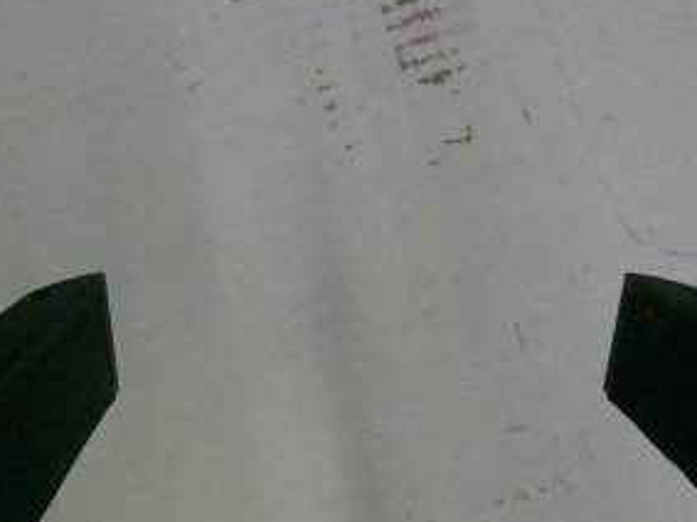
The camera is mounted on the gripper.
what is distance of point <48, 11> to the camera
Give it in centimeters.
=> That's 26.2 cm.
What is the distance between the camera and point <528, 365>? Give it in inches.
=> Depth: 9.7 in.
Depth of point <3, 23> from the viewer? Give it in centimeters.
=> I'd estimate 26.0 cm.
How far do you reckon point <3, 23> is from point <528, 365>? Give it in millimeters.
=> I get 307 mm.
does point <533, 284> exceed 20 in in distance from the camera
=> No
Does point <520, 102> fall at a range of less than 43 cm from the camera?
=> Yes
